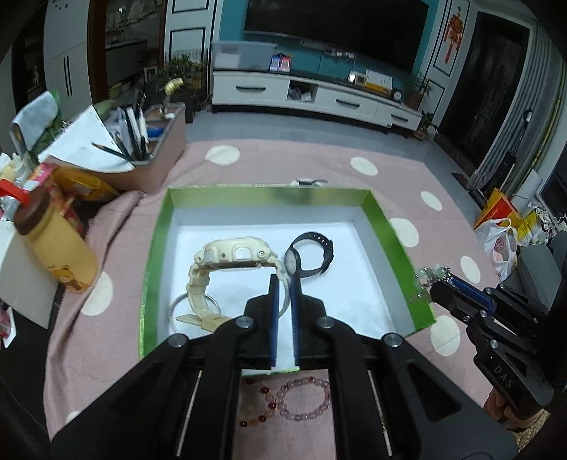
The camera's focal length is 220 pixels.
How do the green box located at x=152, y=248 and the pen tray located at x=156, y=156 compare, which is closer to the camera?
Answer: The green box.
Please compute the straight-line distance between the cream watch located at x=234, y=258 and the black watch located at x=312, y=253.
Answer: 19.6 centimetres.
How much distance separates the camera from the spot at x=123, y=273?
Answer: 22.6 centimetres.
